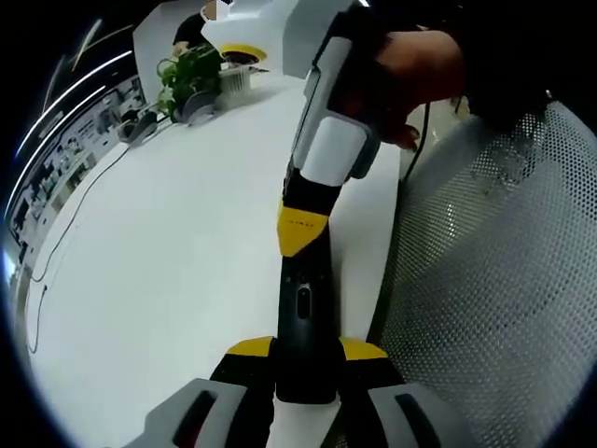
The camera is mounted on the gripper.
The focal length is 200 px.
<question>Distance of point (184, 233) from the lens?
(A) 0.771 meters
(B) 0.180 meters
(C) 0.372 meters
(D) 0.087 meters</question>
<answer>(B) 0.180 meters</answer>
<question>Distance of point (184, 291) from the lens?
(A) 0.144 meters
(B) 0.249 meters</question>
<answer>(A) 0.144 meters</answer>
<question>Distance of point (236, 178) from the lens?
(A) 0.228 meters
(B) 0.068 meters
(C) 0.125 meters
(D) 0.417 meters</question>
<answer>(A) 0.228 meters</answer>
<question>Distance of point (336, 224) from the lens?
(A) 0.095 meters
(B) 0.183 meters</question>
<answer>(B) 0.183 meters</answer>
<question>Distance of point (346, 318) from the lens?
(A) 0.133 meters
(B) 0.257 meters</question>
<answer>(A) 0.133 meters</answer>
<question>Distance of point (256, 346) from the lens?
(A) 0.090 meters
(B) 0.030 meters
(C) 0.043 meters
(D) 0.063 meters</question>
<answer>(A) 0.090 meters</answer>
